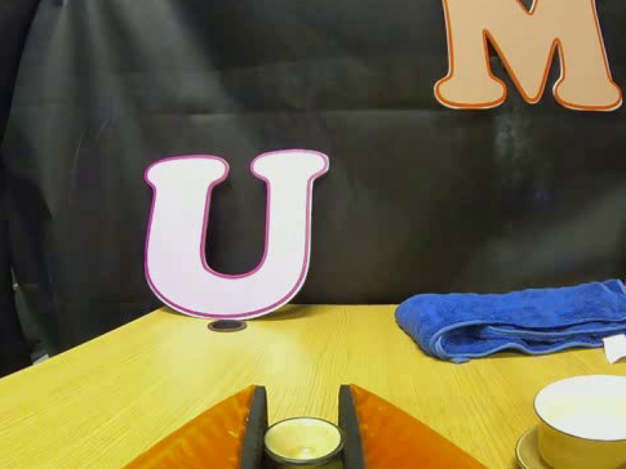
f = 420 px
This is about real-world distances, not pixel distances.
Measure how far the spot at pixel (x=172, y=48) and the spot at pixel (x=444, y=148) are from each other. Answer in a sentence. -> I get 0.605 m.
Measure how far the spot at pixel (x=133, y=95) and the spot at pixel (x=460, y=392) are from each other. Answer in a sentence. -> I get 0.832 m.
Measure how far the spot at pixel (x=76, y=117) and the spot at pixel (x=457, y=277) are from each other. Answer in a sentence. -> I get 0.864 m.
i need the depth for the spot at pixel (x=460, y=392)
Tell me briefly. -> Somewhere near 0.389 m.
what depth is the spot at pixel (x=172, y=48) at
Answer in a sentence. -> The depth is 0.755 m.
